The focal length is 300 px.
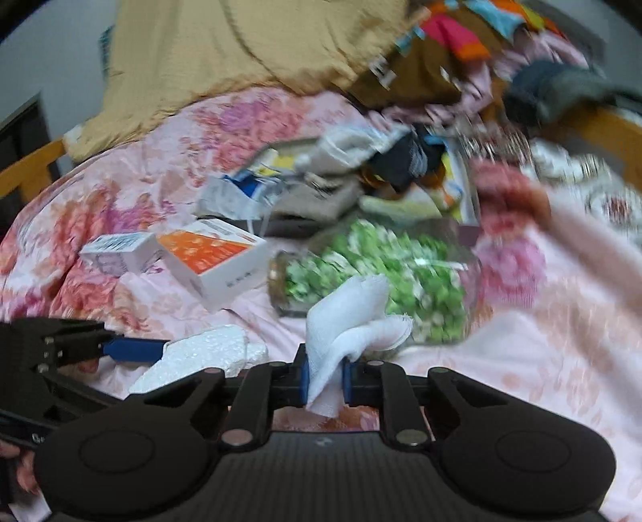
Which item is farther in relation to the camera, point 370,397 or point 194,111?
point 194,111

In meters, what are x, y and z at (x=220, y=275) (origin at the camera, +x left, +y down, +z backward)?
(0.094, -0.003, -0.257)

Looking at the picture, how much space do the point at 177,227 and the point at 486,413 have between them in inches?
17.21

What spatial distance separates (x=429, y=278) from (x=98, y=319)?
0.996 ft

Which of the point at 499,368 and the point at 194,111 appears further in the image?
the point at 194,111

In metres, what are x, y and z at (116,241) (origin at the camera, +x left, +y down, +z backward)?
(0.274, -0.049, -0.320)

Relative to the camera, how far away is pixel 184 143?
654 millimetres

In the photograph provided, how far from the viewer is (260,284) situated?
0.29 m

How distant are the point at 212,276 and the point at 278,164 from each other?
0.34 m

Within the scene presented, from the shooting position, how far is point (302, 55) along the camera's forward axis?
2.404 ft

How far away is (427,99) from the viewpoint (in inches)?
20.11

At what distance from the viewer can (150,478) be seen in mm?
38

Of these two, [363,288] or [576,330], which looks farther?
[576,330]

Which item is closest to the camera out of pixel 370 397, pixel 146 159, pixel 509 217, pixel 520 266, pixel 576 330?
pixel 370 397

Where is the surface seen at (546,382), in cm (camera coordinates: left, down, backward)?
(-15.0, 7.0, -15.2)

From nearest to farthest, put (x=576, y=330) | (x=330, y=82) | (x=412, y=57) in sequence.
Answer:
(x=576, y=330) < (x=412, y=57) < (x=330, y=82)

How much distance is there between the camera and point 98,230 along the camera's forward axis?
370mm

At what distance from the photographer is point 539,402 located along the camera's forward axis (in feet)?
0.47

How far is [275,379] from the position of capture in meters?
0.09

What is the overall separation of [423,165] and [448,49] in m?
0.46

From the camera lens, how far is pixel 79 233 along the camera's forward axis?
337 mm

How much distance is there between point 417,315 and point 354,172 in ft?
0.57

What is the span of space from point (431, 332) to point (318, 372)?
0.411 feet
